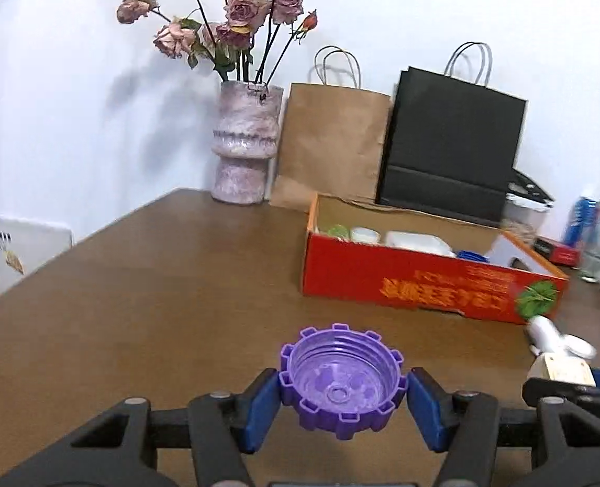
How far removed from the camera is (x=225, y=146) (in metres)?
0.721

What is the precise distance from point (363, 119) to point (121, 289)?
0.552 metres

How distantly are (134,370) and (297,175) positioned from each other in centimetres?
57.8

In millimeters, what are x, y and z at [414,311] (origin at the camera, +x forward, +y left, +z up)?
(420, -128, -76)

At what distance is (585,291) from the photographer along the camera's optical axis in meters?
0.590

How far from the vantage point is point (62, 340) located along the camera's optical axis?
0.283 m

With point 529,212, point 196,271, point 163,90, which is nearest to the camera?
point 196,271

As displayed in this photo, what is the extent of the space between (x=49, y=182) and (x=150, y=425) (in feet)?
3.549

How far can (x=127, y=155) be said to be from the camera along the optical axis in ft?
2.861

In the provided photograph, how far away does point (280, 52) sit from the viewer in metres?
0.766

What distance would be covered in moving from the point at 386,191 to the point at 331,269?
1.194 ft

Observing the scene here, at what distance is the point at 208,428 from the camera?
0.082 m

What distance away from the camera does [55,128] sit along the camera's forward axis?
0.867 metres

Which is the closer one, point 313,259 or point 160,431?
point 160,431

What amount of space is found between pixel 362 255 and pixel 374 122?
1.386 feet

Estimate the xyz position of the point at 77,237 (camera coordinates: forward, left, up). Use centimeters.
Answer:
(95.5, 61.7, 2.9)

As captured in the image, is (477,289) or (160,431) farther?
(477,289)

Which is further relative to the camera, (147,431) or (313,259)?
(313,259)

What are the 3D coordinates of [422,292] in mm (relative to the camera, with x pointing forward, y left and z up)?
(412, -134, -53)

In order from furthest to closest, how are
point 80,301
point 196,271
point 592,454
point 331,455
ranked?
point 196,271, point 80,301, point 331,455, point 592,454

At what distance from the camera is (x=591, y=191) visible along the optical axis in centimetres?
76.5

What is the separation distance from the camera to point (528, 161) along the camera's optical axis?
772 millimetres

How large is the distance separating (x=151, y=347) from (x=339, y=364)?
0.658ft
